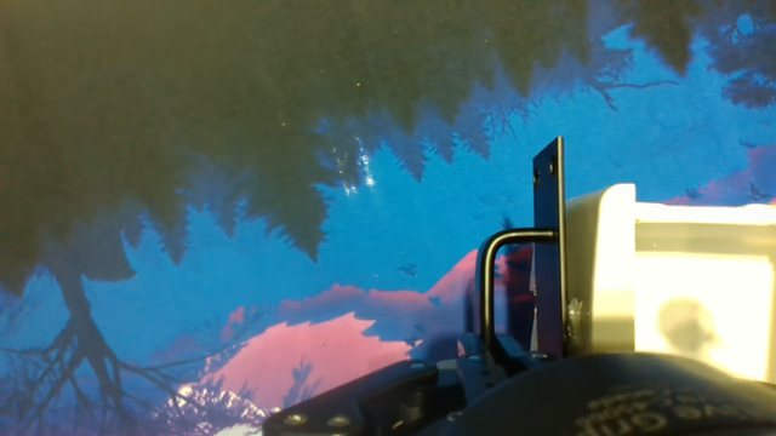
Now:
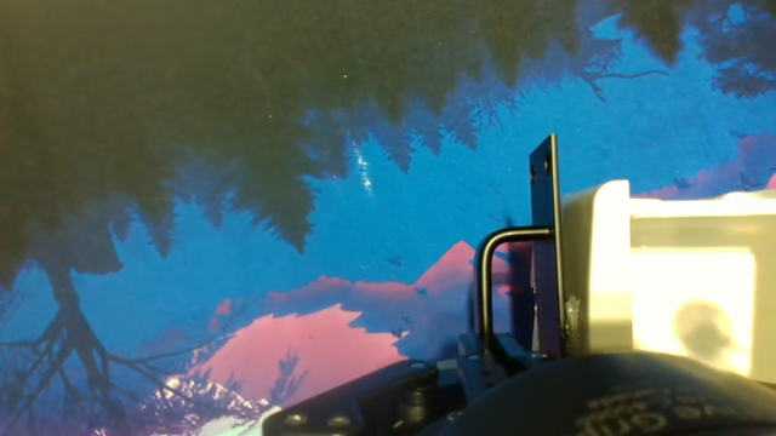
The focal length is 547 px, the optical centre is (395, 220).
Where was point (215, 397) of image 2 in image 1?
[228, 406]
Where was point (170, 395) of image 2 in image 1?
[182, 403]
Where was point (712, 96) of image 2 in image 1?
[722, 106]
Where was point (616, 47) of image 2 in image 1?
[628, 57]
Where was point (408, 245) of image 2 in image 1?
[420, 253]
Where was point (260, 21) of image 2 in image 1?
[273, 28]
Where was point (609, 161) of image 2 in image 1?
[621, 171]
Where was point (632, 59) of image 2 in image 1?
[643, 69]
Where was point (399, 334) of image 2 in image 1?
[413, 343]
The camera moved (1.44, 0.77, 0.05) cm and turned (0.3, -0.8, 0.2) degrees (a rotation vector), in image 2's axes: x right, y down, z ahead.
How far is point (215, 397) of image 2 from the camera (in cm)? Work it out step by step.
In image 1: (228, 406)
Lens distortion: small
Without the rotation = (228, 406) rotated by (-0.3, 0.8, -0.2) degrees = (237, 409)
Parallax in x = 237 - 215 = 22 px
Pixels from centre = 237 - 395 = -158 px
Depth = (focal length * move right - pixels from centre * move ahead) / parallax = (547 * 1.44 - (-158) * 0.05) / 22 = (787.68 - (-7.9)) / 22 = 795.58 / 22 = 36.2 cm
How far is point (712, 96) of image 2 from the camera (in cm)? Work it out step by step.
In image 1: (722, 106)
Lens distortion: small
Without the rotation = (722, 106) rotated by (-0.3, 0.8, -0.2) degrees = (732, 107)
Parallax in x = 732 - 712 = 20 px
Pixels from centre = 732 - 395 = 337 px
Depth = (focal length * move right - pixels from centre * move ahead) / parallax = (547 * 1.44 - 337 * 0.05) / 20 = (787.68 - 16.85) / 20 = 770.83 / 20 = 38.5 cm
